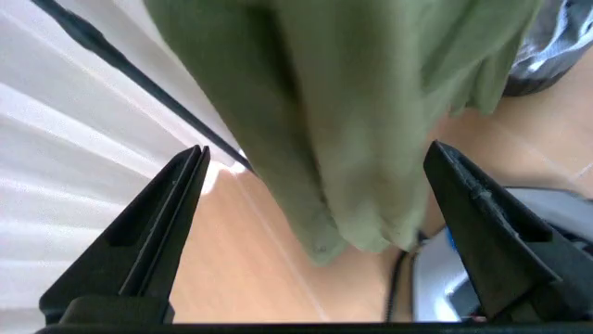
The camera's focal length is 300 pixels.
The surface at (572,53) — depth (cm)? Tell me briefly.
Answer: The depth is 68.0 centimetres.
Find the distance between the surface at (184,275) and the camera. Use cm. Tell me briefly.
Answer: Maybe 121.8 centimetres.
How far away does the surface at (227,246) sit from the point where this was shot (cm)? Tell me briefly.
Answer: Depth: 119.3 centimetres.
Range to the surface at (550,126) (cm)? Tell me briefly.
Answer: The surface at (550,126) sits about 90.3 centimetres away.
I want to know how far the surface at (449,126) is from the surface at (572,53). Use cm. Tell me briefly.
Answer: About 37.6 centimetres.
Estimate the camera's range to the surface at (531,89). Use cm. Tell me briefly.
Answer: Estimated at 93.1 centimetres.
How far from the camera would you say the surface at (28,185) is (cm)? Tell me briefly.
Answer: That's 82.7 centimetres.
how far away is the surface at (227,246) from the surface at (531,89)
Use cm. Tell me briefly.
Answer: Approximately 116.6 centimetres.
